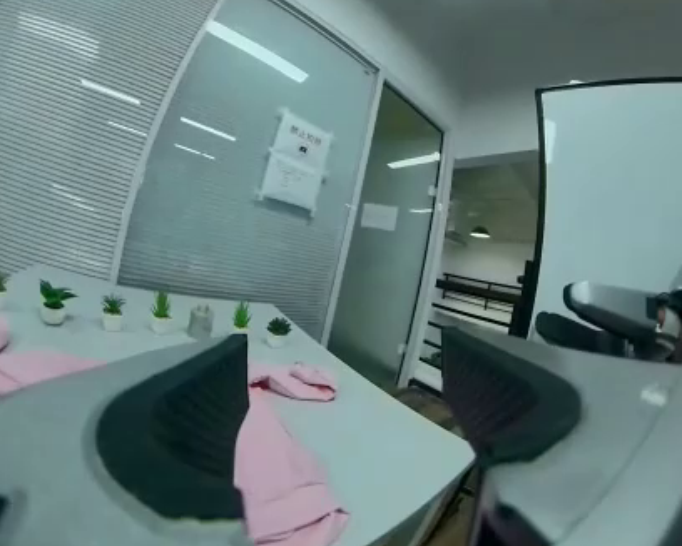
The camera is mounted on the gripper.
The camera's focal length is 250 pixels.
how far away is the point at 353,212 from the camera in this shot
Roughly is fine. 147 cm
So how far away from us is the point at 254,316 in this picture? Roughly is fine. 97 cm
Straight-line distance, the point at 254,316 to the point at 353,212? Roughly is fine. 83 cm
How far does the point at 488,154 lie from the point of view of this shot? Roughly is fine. 184 cm
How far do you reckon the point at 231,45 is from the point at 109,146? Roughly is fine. 73 cm
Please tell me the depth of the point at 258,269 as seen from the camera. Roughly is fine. 121 cm
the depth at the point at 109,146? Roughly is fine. 69 cm
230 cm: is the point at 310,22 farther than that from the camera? no
